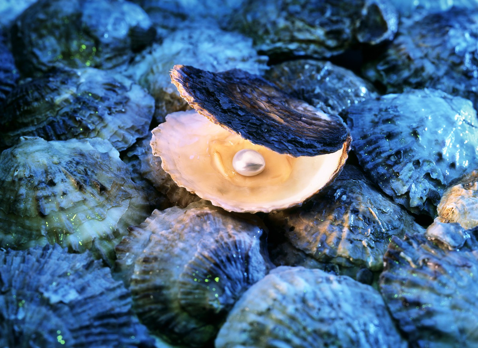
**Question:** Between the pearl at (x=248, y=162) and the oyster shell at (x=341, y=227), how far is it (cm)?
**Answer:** 4.2

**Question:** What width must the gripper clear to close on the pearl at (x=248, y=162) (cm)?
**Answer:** 1.3

